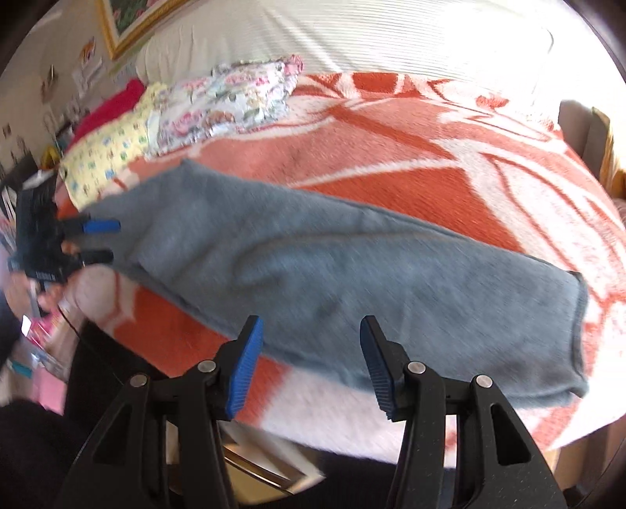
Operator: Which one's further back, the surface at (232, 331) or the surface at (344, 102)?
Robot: the surface at (344, 102)
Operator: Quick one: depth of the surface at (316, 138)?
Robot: about 0.379 metres
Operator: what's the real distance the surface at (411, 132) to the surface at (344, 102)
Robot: about 0.207 metres
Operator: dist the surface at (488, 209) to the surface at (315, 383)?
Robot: about 0.245 metres
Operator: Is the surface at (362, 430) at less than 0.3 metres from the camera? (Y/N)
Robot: Y
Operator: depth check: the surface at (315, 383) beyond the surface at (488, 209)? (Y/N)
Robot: N
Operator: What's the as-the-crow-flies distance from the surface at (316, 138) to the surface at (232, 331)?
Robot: about 0.338 metres
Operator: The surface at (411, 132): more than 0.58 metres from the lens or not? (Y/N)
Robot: N
